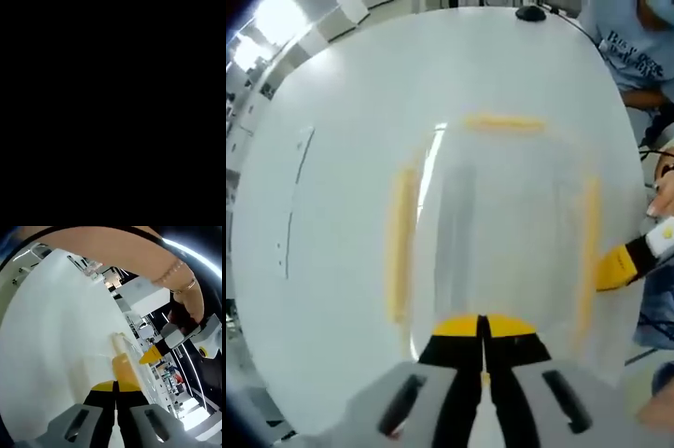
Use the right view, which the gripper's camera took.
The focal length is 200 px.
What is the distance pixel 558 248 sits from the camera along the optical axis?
0.19 metres

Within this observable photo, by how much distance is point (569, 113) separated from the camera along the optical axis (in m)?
0.20

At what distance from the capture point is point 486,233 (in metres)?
0.20

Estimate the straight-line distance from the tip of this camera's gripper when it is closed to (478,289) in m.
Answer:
0.08

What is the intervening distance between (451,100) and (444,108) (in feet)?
0.06

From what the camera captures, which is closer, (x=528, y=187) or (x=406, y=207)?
(x=528, y=187)

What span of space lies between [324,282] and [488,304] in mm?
239

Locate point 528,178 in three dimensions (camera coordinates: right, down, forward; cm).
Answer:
(8.7, -5.1, 20.3)

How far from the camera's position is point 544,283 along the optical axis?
0.19 meters

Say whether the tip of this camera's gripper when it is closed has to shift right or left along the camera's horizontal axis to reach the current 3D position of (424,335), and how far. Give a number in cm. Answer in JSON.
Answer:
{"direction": "left", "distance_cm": 5.1}

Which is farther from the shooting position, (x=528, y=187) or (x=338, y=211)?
(x=338, y=211)

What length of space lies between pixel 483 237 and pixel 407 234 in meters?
0.09

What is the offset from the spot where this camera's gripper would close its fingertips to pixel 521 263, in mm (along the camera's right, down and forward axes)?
(58, -8, 70)

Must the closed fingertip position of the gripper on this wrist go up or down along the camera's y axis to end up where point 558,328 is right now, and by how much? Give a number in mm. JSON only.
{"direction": "down", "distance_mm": 71}

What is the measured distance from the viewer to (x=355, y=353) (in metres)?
0.22

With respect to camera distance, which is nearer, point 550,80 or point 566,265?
point 566,265

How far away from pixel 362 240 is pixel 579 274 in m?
0.27

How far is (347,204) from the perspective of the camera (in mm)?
249

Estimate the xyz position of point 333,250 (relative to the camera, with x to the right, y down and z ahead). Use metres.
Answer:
(-0.169, 0.037, 0.246)

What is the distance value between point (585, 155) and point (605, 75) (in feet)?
0.71

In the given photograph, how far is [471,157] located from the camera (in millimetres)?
220

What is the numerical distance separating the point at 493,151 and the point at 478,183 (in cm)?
4.4

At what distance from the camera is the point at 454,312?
20.3cm

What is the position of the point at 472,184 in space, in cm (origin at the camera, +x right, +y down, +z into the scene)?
(2.5, -4.4, 21.5)

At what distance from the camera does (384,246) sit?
0.23m
